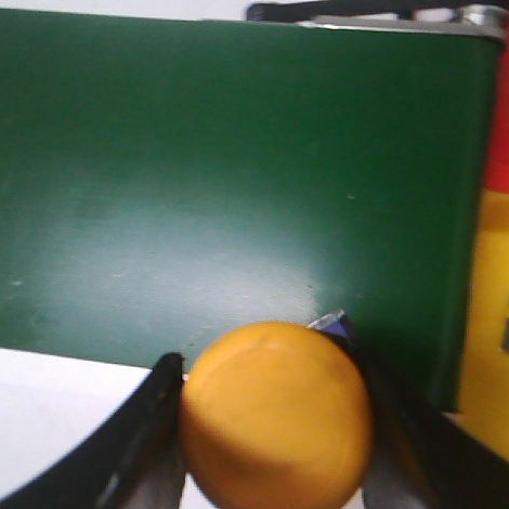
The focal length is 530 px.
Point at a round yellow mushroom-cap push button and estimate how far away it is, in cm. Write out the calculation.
Location: (275, 419)
Endpoints: (180, 421), (372, 421)
Size in the image = 372 - 180 = 192 px
Real size ≈ 3.3 cm
Depth = focal length * real size / size in the image = 530 * 3.3 / 192 = 9.1 cm
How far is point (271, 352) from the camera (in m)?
0.093
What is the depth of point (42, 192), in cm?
23.0
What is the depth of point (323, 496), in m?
0.087
